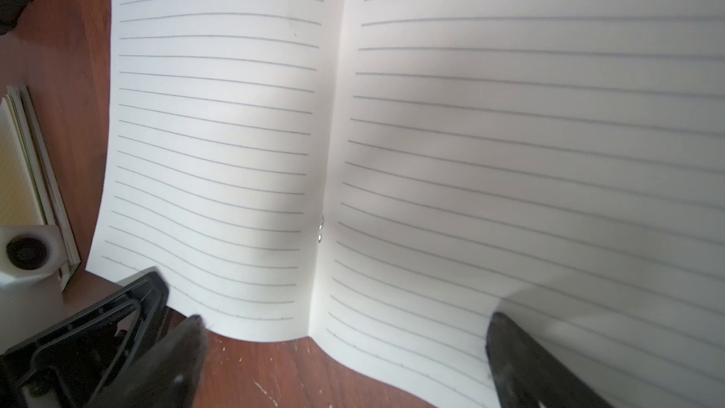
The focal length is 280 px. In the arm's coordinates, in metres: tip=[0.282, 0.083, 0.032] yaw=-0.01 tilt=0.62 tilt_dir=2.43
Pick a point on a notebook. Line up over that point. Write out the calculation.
Notebook: pixel (435, 126)
Spot straight below the gripper: (378, 297)
Error right in the image ~ 0.021 m
Error up in the image ~ 0.065 m
Image right, in the arm's axes = (cos(yaw), sin(yaw)) = (cos(-0.01), sin(-0.01)) = (1.000, -0.010)
Image up, in the arm's axes = (-sin(yaw), cos(yaw)) = (0.010, 1.000)
Move = error right * image right + error up * image up = 0.021 * (1.000, -0.010) + 0.065 * (0.010, 1.000) = (0.022, 0.065) m
New position = tip + move = (0.282, 0.083) + (0.022, 0.065) = (0.304, 0.148) m
Length of the move = sqrt(0.022**2 + 0.065**2) = 0.069 m
Already lined up (within 0.02 m)? 0.069 >= 0.02, so no
